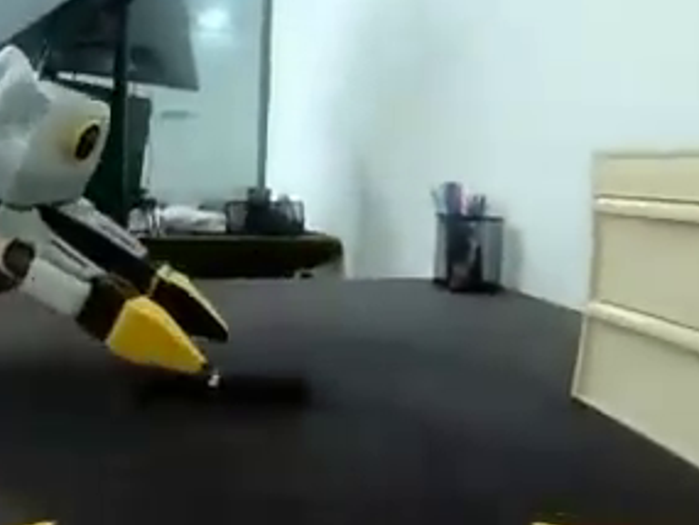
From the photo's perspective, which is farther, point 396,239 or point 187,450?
point 396,239

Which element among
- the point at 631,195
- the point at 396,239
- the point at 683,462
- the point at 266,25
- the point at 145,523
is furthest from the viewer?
the point at 266,25

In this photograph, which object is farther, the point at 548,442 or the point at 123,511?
the point at 548,442

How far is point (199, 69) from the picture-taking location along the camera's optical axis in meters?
2.37

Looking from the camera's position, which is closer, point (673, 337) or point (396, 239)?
point (673, 337)

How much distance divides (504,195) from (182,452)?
0.61m

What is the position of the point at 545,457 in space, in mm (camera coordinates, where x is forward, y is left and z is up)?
(215, -92, -88)

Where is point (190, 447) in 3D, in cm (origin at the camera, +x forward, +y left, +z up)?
(21.0, 6.9, -8.1)

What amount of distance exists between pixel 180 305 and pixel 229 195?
2.31 metres

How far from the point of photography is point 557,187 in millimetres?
597

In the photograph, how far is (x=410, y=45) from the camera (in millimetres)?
963

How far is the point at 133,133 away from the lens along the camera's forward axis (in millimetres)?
1151

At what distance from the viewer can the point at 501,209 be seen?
0.72 metres

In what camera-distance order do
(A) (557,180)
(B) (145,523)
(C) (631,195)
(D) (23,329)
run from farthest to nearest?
(A) (557,180), (D) (23,329), (C) (631,195), (B) (145,523)

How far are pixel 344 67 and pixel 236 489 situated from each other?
4.366ft

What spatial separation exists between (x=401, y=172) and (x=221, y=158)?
164.2cm

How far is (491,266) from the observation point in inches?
26.24

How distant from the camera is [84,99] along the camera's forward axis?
0.24 m

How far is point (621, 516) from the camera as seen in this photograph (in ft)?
0.53

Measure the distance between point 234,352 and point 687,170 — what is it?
30.4cm

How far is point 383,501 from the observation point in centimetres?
18.0

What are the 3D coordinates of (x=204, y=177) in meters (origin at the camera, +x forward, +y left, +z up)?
(2.471, 0.706, 0.424)

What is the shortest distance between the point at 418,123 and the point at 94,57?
27.29 inches
